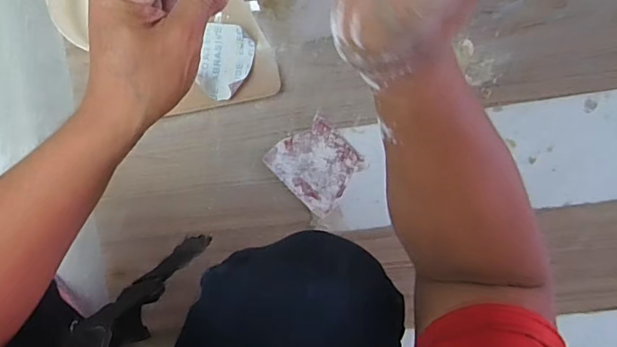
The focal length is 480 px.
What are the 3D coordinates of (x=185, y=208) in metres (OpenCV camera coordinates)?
(-0.183, 0.051, 0.692)

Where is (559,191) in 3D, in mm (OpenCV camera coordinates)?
(340, 25, 678)

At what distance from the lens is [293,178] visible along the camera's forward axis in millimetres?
687

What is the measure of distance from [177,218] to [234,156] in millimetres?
124

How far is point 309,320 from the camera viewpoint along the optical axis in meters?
0.34

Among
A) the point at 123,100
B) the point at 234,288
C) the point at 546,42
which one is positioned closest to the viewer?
the point at 123,100

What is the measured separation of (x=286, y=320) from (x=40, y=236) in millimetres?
178

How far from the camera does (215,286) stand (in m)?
0.39

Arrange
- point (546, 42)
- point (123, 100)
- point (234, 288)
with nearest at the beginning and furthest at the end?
point (123, 100) → point (234, 288) → point (546, 42)

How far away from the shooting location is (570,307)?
705 millimetres

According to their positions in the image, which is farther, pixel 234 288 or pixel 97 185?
pixel 234 288

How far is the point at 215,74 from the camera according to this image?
678 mm

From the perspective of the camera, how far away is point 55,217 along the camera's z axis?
30.1 cm

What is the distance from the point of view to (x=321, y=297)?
34.5 cm

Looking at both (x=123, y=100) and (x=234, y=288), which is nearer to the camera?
(x=123, y=100)

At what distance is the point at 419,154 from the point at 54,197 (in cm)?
22.5

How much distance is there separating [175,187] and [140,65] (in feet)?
1.41

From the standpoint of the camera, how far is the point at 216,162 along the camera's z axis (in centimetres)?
68.7

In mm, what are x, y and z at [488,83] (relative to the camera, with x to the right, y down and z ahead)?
(242, -122, 669)

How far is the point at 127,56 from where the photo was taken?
0.924 ft

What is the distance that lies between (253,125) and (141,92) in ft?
1.30

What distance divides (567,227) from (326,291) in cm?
47.3
